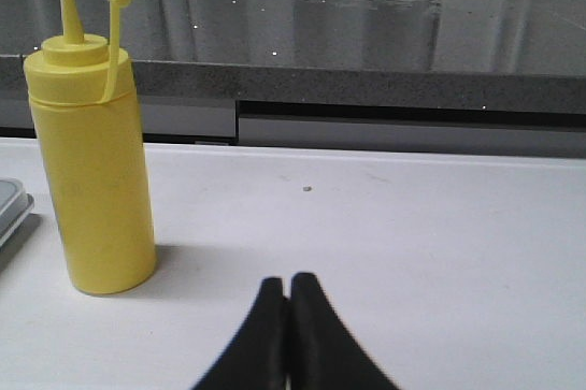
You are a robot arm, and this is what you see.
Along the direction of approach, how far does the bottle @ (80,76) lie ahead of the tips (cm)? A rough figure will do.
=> That'd be 20 cm.
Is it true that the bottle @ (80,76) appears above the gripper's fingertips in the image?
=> Yes.
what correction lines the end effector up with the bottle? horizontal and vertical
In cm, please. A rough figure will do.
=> Shift 12 cm left and 2 cm up.
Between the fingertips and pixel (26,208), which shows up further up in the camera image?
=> In the camera image, pixel (26,208) appears further up.
